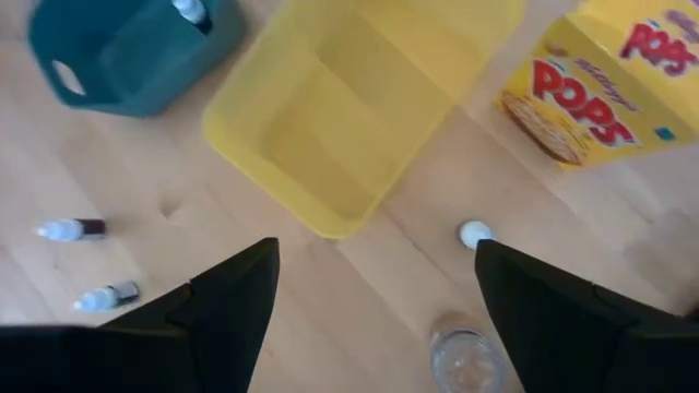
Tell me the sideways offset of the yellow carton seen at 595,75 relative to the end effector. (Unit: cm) 9.7 centimetres to the right
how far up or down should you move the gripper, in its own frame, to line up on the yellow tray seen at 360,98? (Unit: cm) 2.8 centimetres up
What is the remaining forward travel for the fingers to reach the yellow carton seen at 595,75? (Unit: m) about 0.066 metres
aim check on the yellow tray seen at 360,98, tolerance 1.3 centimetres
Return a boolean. false
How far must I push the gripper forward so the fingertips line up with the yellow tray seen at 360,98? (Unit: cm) about 19.1 centimetres
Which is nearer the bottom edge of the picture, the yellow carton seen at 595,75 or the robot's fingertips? the robot's fingertips
